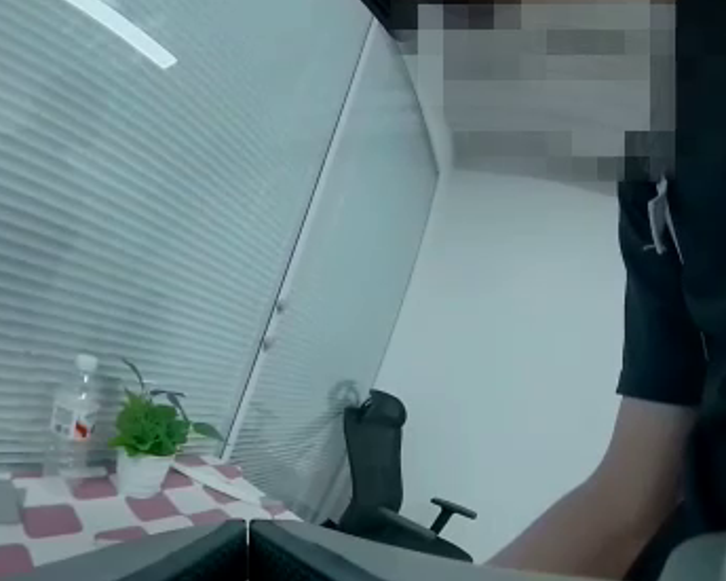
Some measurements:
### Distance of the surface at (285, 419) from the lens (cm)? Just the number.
102.3

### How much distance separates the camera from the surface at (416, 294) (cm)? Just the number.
197.3

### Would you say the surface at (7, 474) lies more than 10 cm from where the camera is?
yes

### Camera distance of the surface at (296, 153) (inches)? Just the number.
32.9

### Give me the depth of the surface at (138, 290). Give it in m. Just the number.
0.478

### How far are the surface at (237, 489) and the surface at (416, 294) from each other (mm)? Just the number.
1579

